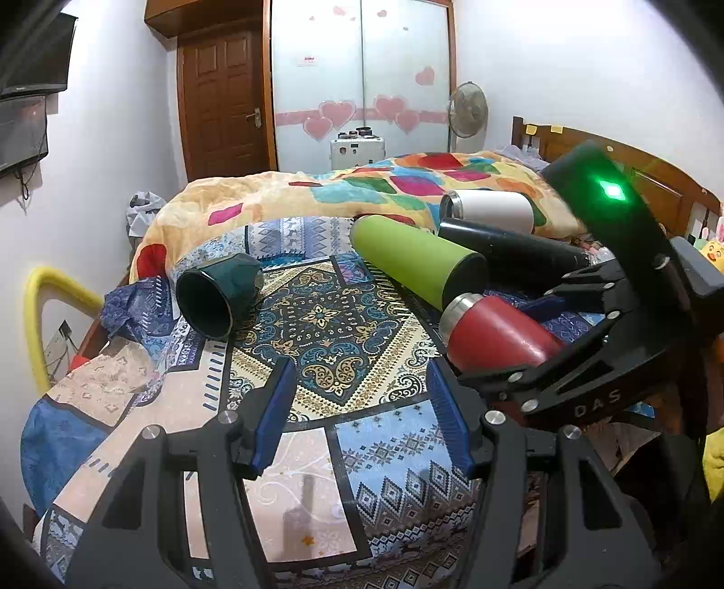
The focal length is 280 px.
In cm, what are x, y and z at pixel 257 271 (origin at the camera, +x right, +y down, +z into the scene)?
(-11.3, -2.2, 28.2)

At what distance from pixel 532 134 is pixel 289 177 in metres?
1.437

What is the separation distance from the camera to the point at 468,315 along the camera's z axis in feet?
0.574

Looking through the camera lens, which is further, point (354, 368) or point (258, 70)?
point (258, 70)

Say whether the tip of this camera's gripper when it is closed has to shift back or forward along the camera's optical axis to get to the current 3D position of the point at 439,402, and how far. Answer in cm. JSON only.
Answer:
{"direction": "back", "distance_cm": 3.2}

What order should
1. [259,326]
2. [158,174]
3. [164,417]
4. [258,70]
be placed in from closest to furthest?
[164,417] < [259,326] < [158,174] < [258,70]

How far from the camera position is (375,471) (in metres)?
0.139

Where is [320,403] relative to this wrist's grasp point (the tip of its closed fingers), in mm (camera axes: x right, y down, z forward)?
(-30, 44, 53)

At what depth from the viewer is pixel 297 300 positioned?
0.297 meters

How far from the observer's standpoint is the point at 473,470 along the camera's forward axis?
0.204 feet

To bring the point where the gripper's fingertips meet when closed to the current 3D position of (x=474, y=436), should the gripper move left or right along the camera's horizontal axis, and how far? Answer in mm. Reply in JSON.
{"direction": "right", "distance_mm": 33}

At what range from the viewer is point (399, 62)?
163.8cm

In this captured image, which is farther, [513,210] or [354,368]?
[513,210]

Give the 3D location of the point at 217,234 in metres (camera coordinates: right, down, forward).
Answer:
(-0.311, -0.123, 0.529)

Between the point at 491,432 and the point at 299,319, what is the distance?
8.84 inches

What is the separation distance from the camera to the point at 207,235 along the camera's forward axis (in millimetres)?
537

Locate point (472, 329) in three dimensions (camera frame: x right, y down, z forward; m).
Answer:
(0.070, 0.024, 0.169)

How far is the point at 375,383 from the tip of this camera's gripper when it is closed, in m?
0.075

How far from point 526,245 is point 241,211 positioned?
556 mm

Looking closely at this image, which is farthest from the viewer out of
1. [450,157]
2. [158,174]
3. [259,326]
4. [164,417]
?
[158,174]

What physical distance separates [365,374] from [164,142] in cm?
270.7

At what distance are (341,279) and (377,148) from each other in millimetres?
1630

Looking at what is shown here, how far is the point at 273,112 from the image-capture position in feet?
5.445

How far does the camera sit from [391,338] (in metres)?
0.239

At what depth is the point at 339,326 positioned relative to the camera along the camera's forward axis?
0.257m

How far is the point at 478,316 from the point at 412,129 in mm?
2280

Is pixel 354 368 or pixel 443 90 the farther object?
pixel 443 90
